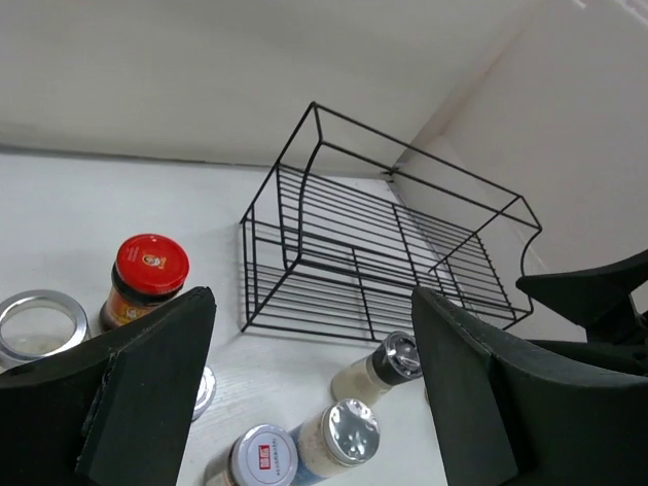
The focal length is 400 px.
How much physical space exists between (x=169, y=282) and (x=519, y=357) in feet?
1.156

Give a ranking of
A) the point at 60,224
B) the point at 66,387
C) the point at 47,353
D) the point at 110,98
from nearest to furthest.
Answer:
1. the point at 66,387
2. the point at 47,353
3. the point at 60,224
4. the point at 110,98

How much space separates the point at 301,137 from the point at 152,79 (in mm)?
309

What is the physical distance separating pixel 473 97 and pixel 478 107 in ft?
0.095

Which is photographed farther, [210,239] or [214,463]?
[210,239]

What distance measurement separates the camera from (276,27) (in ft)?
1.919

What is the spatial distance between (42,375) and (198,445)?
0.416m

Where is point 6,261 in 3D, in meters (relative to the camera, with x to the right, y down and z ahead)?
(-0.351, 0.020, 0.445)

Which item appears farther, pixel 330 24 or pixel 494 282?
pixel 494 282

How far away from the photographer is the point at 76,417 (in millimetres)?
68

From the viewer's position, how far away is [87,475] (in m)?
0.074

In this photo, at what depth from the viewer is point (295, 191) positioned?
2.691ft

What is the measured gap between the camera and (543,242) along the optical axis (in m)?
0.821

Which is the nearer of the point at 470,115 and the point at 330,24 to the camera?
the point at 330,24

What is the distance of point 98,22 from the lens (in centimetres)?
47.6

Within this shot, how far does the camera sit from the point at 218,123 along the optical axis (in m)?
0.675

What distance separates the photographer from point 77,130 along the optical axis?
1.864 feet

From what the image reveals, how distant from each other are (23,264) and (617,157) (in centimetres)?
92.2

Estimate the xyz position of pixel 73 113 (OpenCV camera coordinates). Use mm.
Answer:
(-339, -175, 547)

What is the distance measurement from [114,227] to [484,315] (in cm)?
74.4

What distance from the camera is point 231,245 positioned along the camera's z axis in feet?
2.063

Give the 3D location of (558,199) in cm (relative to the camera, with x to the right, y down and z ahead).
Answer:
(46.8, -8.7, 79.5)

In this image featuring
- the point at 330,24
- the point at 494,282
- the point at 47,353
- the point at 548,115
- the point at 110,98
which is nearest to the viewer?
the point at 47,353
